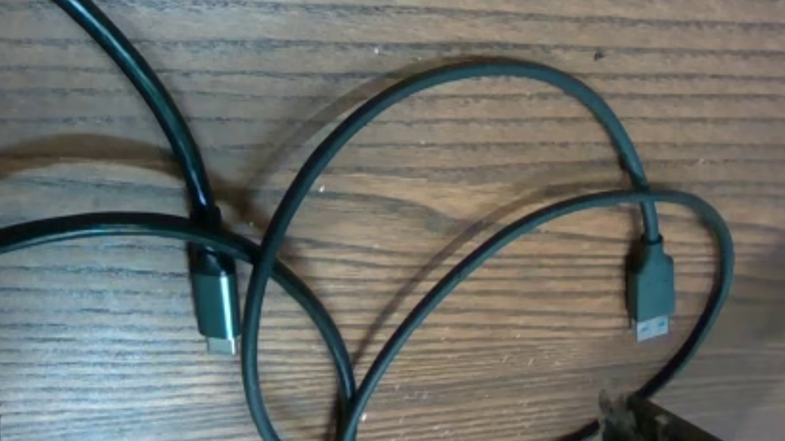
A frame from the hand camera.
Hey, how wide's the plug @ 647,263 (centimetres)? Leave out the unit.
1.7
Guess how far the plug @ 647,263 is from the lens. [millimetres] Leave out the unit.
206
